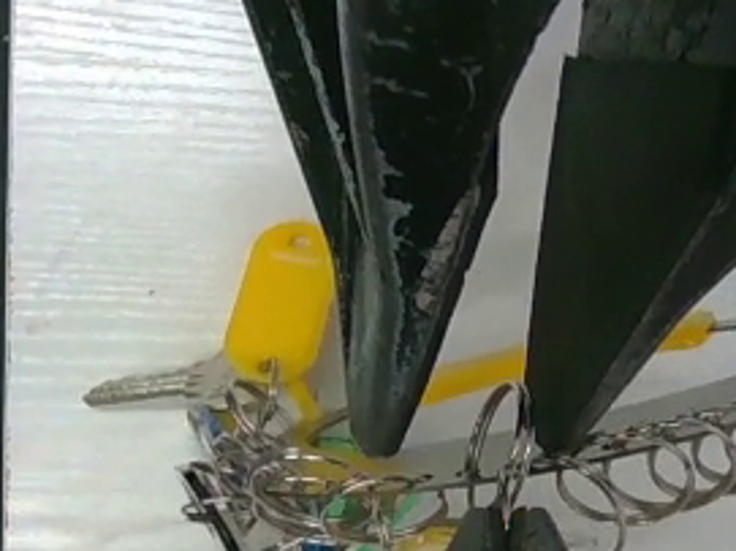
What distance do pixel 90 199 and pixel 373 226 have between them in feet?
0.56

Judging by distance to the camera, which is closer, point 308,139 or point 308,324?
point 308,139

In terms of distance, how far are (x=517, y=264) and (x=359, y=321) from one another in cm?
14.0

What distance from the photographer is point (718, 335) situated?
287 millimetres

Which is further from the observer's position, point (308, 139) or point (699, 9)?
point (308, 139)

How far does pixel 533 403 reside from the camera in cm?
16.6

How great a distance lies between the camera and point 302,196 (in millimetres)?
280

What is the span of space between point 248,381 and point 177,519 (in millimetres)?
42

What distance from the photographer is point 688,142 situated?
0.400 ft

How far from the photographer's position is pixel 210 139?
0.28 metres

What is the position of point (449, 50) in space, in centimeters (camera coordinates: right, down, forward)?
(0.7, -1.9, 9.3)

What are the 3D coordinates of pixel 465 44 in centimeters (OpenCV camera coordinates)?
(0.9, -1.9, 9.2)

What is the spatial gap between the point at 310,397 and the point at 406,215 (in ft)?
0.50

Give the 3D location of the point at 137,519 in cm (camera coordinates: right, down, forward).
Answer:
(-5.7, 6.2, 27.1)

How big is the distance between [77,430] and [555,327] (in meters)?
0.15

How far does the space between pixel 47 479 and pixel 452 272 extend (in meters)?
0.18

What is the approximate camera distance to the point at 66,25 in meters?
0.28

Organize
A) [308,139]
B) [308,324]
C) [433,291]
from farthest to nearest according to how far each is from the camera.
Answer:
[308,324] > [308,139] > [433,291]

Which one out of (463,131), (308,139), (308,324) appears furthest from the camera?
(308,324)

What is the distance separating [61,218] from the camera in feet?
0.90

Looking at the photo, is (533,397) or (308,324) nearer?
(533,397)

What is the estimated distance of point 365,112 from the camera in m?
0.10

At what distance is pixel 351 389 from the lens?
0.15 metres
